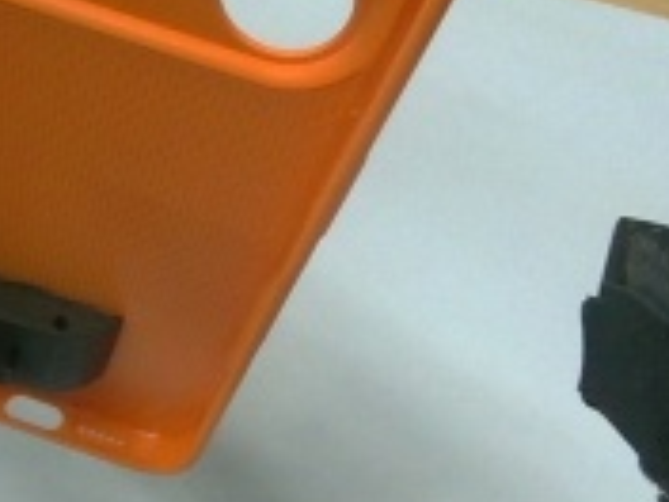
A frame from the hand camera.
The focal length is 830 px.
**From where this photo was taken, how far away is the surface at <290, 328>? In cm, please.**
32.4 cm

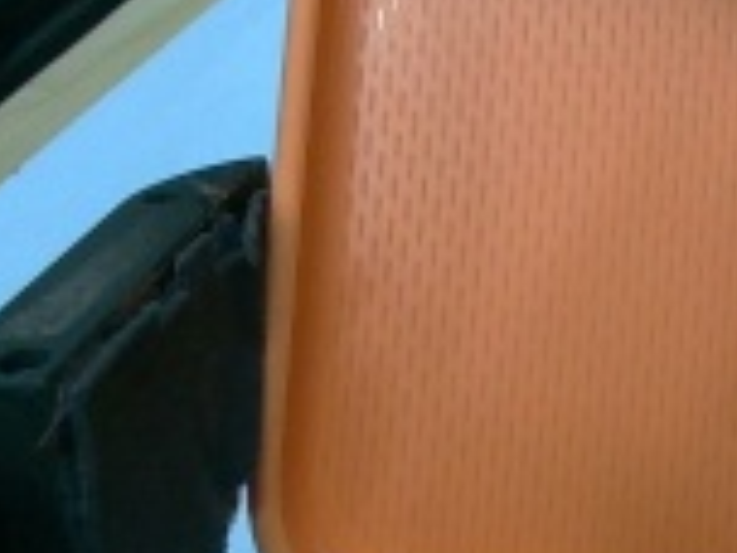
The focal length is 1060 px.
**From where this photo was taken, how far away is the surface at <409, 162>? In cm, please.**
10.1 cm

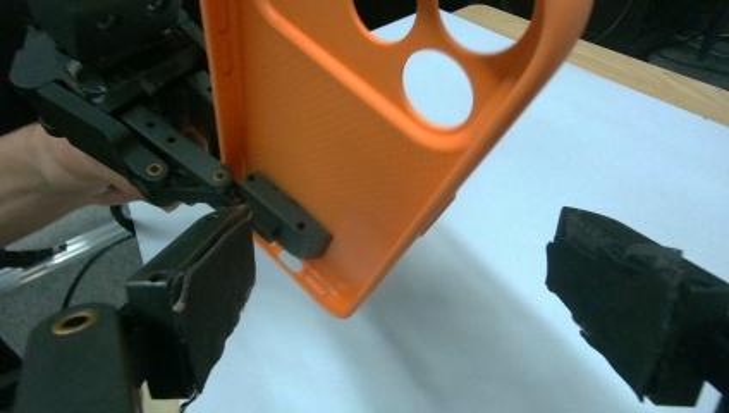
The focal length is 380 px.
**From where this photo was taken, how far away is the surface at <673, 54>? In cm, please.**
151.4 cm

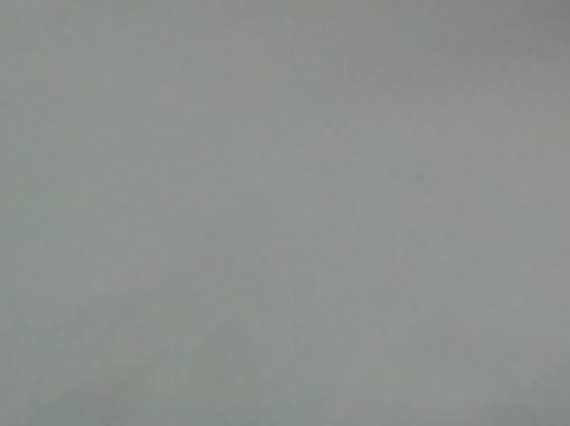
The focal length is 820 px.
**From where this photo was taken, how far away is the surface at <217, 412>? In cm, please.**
18.3 cm

